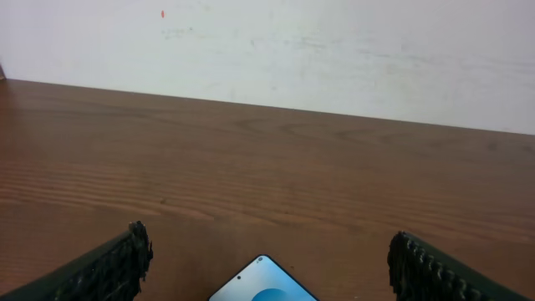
**Question:** How long is a straight line from the fingertips to the phone at column 262, row 283?
**Answer:** Around 17.4 cm.

